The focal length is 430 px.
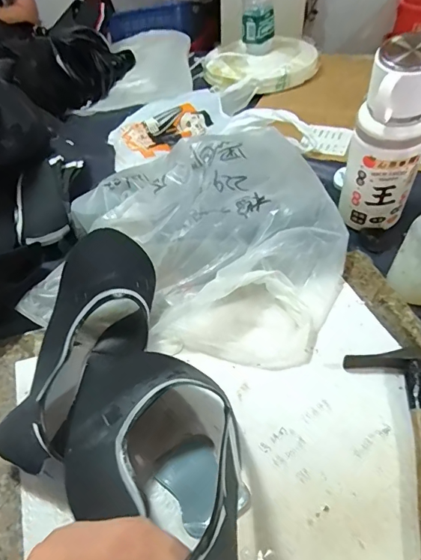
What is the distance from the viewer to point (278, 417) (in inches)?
15.73

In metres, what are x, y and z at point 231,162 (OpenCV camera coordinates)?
(0.025, -0.149, 0.570)

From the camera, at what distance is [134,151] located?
0.735 metres

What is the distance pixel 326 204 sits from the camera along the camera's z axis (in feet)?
1.796

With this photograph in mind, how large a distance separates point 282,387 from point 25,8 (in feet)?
5.191

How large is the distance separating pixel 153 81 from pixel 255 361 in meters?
0.749

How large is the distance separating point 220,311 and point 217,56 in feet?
2.308

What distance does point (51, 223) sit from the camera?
22.80 inches

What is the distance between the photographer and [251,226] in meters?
0.516

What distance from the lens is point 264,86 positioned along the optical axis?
0.895 metres

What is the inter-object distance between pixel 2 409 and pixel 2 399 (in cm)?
1.1

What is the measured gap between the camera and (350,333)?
1.529 feet

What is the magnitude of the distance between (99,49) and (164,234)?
0.696 metres

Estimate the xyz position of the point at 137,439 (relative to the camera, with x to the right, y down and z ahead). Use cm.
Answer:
(-6.8, 14.9, 38.3)

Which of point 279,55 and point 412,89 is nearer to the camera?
point 412,89

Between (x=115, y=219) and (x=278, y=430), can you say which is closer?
(x=278, y=430)

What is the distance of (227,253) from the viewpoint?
51.7 cm

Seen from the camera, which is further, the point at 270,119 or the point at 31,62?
the point at 31,62

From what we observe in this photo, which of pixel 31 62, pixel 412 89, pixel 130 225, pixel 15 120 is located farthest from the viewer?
pixel 31 62

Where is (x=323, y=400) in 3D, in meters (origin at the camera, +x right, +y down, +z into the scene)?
(0.108, 0.116, 0.410)

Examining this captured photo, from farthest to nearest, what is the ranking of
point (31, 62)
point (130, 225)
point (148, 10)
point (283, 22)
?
point (148, 10)
point (283, 22)
point (31, 62)
point (130, 225)

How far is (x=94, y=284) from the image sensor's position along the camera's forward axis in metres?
0.440

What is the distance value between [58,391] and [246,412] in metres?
0.191
